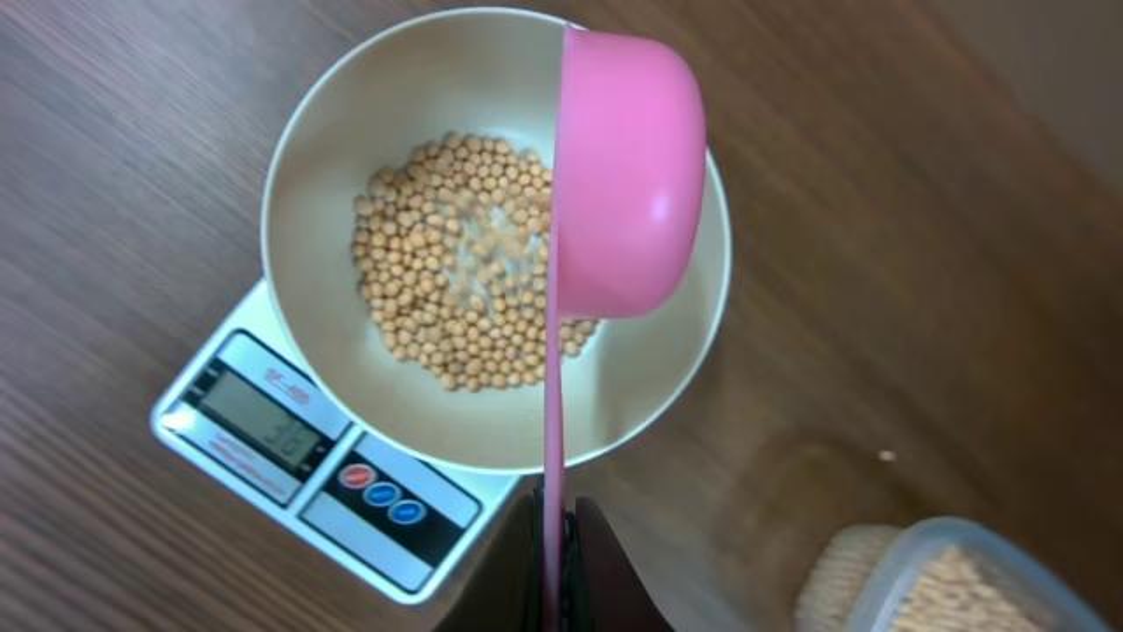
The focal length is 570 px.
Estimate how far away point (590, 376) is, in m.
0.256
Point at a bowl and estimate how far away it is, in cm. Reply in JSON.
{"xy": [458, 71], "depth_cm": 22.9}
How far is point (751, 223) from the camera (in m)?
0.340
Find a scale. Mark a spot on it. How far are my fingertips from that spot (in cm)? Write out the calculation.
Where the fingertips would meet: at (554, 524), depth ≈ 9.5 cm
Scale: at (392, 511), depth ≈ 26.5 cm
Forward = object depth - fingertip depth = 26.5 - 9.5 = 17.0 cm
Right of the fingertips ≈ -7.6 cm
Down from the fingertips ≈ 5.7 cm
Straight-line distance = sqrt(forward^2 + right^2 + down^2) = sqrt(17.0^2 + (-7.6)^2 + 5.7^2) = 19.5 cm
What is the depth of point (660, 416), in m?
0.318
